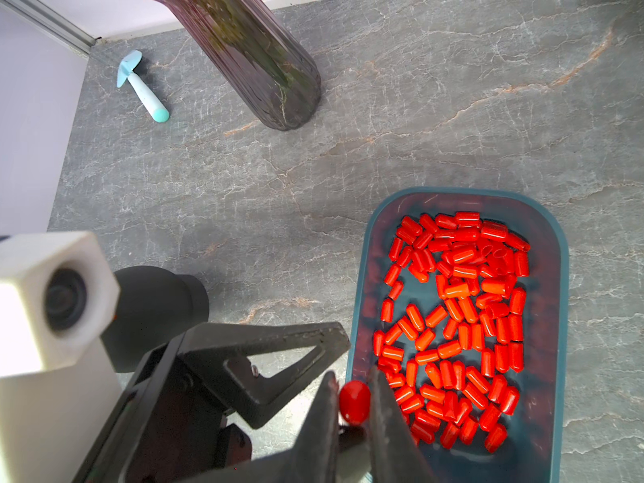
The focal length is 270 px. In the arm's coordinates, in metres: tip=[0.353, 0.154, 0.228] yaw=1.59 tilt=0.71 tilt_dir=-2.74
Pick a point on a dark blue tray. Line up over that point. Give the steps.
Dark blue tray: pixel (525, 460)
Spot straight below the gripper: (352, 389)
Gap right in the picture ≈ 0.094 m
Gap up in the picture ≈ -0.101 m
Picture right, in the arm's axes = (cos(yaw), sin(yaw)) = (cos(1.59), sin(1.59)) = (-0.019, 1.000)
Picture up, in the arm's axes = (-sin(yaw), cos(yaw)) = (-1.000, -0.019)
Move = gap right × picture right + gap up × picture up = 0.094 × (-0.019, 1.000) + (-0.101) × (-1.000, -0.019) = (0.099, 0.096) m
New position = tip + move = (0.353, 0.154) + (0.099, 0.096) = (0.452, 0.250) m
Distance to move = √(0.099² + 0.096²) = 0.138 m
Already lined up (within 0.02 m)? 0.138 ≥ 0.02, so no
